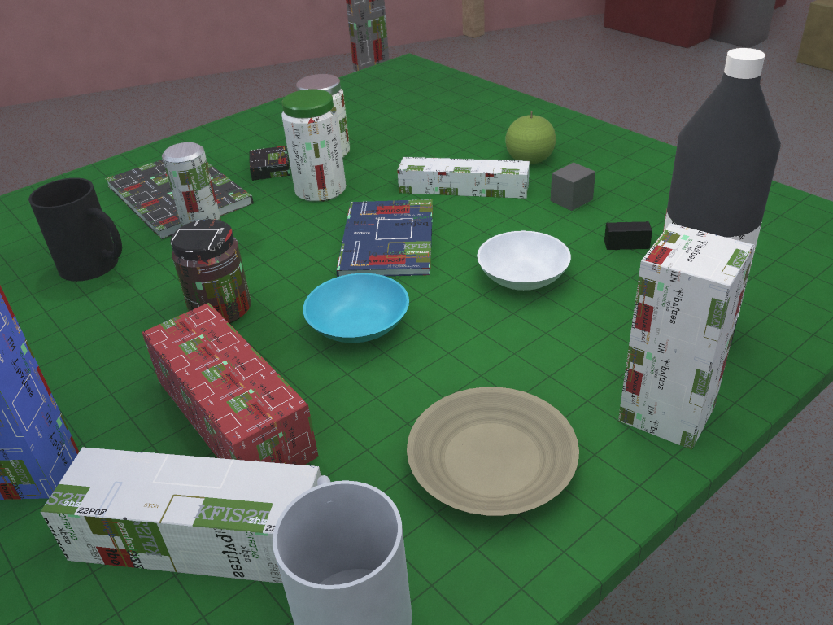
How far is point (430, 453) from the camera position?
0.721 metres

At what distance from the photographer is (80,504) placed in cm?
62.3

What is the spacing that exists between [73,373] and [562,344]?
0.543 m

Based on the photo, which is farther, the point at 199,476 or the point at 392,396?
the point at 392,396

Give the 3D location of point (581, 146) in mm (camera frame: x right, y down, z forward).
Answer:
(262, -263, 1227)

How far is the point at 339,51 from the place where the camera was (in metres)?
3.561

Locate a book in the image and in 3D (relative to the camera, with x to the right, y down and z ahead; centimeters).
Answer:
(387, 238), at (-3.8, -9.7, 102.2)

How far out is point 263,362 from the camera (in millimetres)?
745

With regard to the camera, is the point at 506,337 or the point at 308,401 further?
the point at 506,337

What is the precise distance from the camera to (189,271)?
0.858m

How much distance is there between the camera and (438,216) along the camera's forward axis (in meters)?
1.081

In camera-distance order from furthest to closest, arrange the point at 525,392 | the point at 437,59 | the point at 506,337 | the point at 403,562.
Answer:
the point at 437,59, the point at 506,337, the point at 525,392, the point at 403,562

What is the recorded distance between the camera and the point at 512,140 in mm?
1156

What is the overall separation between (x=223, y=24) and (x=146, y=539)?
123.78 inches

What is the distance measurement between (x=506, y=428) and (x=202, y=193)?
0.520m

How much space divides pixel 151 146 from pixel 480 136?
0.560 m

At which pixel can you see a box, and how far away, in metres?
[229,391], 0.715 metres

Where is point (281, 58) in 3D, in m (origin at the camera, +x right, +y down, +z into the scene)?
(-0.611, -1.153, 3.505)

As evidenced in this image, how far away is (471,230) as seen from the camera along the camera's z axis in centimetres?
104.7
